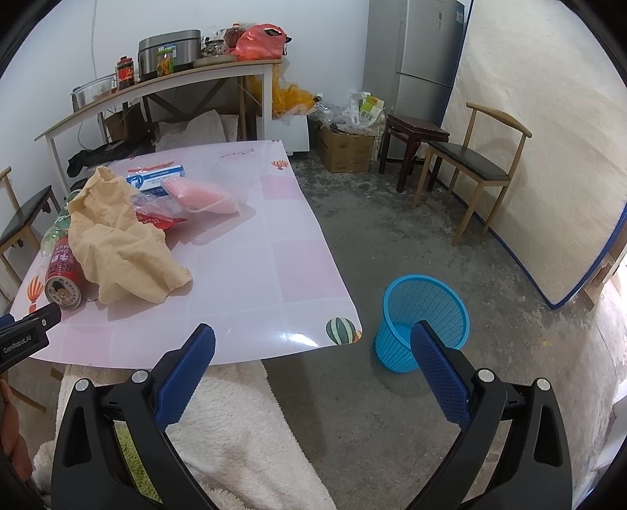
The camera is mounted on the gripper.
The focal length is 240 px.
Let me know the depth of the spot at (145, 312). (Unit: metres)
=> It's roughly 0.211 m from the lens.
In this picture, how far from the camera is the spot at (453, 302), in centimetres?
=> It's about 58.2 cm away.
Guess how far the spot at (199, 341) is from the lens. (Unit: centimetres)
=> Approximately 9.0 cm.
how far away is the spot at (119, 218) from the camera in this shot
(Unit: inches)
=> It's about 8.6 in away.
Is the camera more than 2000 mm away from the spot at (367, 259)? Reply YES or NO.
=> NO.
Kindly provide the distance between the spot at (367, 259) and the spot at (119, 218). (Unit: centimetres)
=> About 88.8 cm apart.
